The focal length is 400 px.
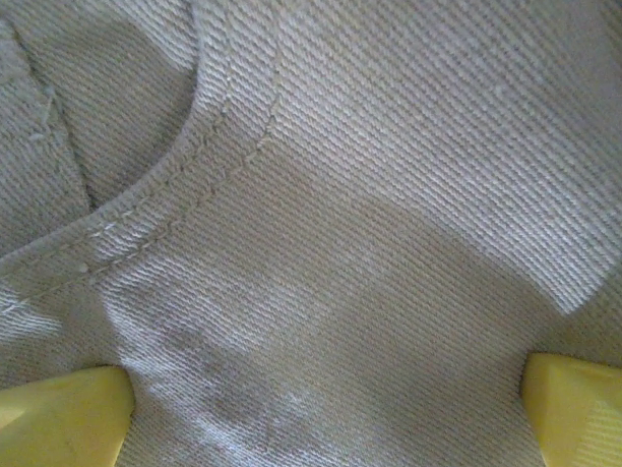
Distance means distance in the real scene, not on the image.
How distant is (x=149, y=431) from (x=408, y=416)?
0.06 m

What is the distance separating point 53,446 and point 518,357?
9.5cm

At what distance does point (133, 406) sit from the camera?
0.314 ft

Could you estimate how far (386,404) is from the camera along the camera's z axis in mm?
94

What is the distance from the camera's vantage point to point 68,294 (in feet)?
0.28

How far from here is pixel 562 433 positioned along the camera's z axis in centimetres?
7.8

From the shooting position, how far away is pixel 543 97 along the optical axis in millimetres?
76

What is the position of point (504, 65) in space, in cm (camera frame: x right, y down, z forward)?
(3.7, -3.2, 7.4)

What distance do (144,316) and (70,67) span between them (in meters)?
0.05

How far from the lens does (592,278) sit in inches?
3.27

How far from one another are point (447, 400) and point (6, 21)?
0.12 m

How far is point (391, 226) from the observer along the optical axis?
83 mm

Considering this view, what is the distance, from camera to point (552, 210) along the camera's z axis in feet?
0.26

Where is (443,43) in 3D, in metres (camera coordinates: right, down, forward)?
(0.025, -0.035, 0.073)

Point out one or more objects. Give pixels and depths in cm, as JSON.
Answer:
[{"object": "cloth", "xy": [372, 189], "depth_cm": 8.1}]
